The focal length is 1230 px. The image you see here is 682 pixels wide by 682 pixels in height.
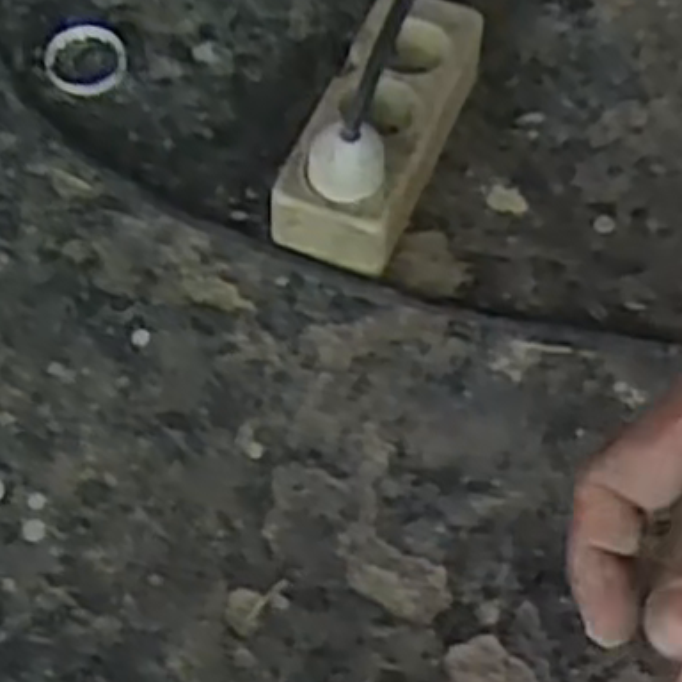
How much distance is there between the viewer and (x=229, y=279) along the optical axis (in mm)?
589

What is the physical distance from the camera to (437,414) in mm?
552

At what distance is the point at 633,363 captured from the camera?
564 mm

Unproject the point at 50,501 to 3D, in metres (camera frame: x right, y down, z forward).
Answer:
(-0.127, 0.070, 0.530)

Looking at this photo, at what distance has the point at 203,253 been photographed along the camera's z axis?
0.60 metres

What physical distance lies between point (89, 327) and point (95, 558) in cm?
11.5

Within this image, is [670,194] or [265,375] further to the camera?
[670,194]

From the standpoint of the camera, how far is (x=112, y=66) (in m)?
0.66

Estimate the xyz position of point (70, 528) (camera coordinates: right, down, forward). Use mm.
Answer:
(-117, 81, 525)

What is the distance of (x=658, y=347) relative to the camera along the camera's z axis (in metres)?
0.57

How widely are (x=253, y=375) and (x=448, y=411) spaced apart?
0.297 ft

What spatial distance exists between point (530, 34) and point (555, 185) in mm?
104

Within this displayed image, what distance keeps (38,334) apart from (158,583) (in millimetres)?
139

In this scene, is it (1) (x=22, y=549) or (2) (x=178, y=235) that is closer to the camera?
(1) (x=22, y=549)

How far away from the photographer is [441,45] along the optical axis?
2.080 feet

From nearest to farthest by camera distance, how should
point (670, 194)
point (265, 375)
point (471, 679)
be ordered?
point (471, 679)
point (265, 375)
point (670, 194)

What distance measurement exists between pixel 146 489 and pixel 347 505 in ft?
0.29

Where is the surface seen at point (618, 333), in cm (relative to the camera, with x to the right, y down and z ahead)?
(12.8, -0.3, 57.0)

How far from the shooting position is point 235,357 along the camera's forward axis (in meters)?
0.57

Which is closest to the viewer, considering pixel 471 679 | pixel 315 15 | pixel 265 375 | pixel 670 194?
pixel 471 679

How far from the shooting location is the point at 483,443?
54.6 cm

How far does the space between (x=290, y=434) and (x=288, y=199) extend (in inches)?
4.15

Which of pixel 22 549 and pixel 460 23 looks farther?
pixel 460 23
